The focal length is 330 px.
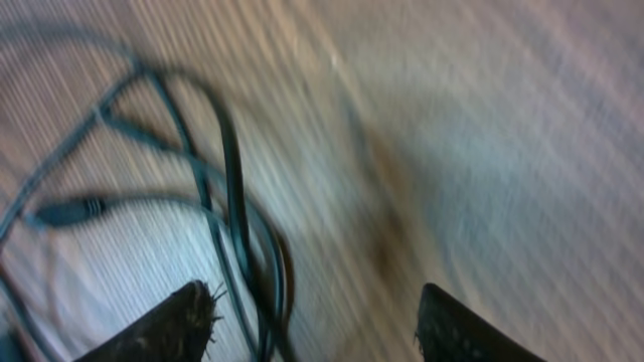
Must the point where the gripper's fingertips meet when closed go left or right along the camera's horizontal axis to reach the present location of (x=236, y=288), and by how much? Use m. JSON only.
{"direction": "left", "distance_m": 0.039}

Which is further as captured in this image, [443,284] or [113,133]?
[113,133]

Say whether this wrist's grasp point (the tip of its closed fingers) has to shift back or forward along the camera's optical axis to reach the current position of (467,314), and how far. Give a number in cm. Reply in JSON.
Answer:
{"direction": "back", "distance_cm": 2.2}

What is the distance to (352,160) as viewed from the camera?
145 millimetres

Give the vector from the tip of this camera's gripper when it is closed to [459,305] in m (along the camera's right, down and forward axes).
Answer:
(0.034, -0.005, -0.017)

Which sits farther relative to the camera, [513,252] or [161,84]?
[161,84]

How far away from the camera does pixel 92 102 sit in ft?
0.545

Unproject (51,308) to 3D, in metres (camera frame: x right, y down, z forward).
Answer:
(-0.146, 0.070, 0.176)

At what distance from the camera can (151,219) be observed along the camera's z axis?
163 millimetres

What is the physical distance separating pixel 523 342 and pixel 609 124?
3.77 inches

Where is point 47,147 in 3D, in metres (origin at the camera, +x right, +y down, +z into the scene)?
(-0.144, -0.017, 0.172)

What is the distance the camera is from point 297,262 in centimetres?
15.2

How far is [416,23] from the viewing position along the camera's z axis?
138 mm

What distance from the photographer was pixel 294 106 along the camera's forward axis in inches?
5.85

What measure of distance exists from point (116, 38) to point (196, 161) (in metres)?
0.075

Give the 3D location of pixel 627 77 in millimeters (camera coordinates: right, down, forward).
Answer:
(120, -40, 126)

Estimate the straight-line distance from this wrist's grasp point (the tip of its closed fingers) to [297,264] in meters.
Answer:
0.058

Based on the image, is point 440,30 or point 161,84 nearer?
point 440,30

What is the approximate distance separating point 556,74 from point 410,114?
2.34 inches

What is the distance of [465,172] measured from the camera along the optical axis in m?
0.138

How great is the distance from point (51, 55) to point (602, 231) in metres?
0.271

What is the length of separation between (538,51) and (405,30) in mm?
54

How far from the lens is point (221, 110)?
15.4 centimetres

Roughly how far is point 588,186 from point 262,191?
13.7 cm

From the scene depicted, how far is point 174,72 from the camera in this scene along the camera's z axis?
158mm
